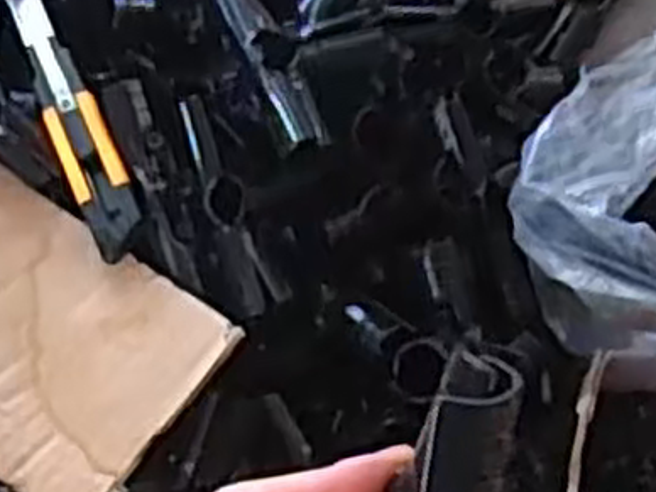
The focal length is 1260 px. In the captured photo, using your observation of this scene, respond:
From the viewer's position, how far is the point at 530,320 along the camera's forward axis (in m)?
0.735

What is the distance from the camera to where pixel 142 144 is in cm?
71.6

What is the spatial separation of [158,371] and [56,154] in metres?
0.147

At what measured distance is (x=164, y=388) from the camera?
25.87 inches

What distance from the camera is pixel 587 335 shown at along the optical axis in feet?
2.308

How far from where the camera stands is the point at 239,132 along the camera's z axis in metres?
0.729

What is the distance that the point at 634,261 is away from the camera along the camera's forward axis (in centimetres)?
66.7

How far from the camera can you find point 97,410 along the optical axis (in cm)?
65.3

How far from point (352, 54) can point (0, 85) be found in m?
0.207

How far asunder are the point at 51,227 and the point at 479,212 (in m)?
0.245

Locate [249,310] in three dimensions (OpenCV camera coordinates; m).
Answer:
(-0.043, 0.035, 0.685)

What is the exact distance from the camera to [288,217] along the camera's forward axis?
0.722 metres

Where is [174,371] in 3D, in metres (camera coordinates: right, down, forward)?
(-0.080, 0.065, 0.661)

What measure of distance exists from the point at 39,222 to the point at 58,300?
0.056m

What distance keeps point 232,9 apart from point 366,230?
15.2 cm

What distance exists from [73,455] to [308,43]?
25.8cm

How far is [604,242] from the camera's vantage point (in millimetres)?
664

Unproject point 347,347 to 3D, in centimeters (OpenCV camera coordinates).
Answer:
(1.1, 5.7, 70.9)
